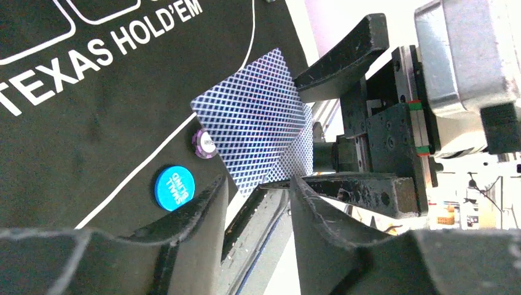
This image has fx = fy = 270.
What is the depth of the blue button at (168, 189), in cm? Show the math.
Physical size ≈ 4.9 cm
Endpoints: (156, 198), (192, 175)
Size in the image = √((192 - 156)² + (198 - 175)²) = 43 px
Distance from the camera = focal length · physical size / size in the image = 270 · 4.9 / 43 = 30.8 cm
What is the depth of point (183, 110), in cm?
31.3
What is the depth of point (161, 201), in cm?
27.8
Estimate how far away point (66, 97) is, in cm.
21.3
